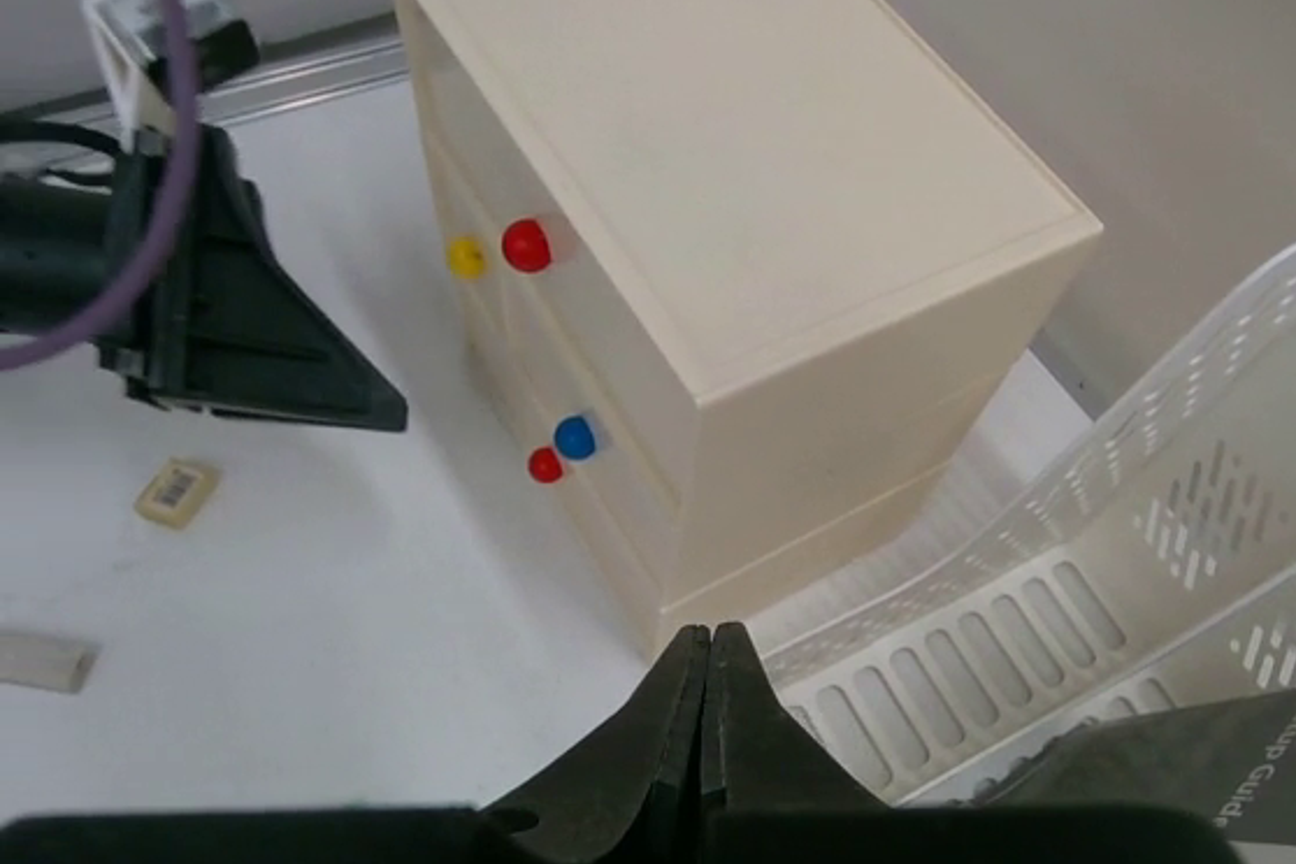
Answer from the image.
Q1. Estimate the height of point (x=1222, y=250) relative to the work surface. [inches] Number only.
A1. 5.2

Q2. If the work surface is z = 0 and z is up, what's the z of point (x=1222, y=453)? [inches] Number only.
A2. 5.5

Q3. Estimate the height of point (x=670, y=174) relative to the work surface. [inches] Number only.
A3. 9.5

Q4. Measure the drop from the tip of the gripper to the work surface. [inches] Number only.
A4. 12.5

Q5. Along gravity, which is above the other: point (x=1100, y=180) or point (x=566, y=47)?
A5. point (x=566, y=47)

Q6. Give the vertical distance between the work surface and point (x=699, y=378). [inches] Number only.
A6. 9.5

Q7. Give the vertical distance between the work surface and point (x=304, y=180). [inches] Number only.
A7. 0.0

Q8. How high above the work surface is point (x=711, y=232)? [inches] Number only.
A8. 9.5

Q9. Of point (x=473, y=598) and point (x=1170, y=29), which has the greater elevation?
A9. point (x=1170, y=29)

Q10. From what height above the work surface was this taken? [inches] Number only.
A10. 18.0

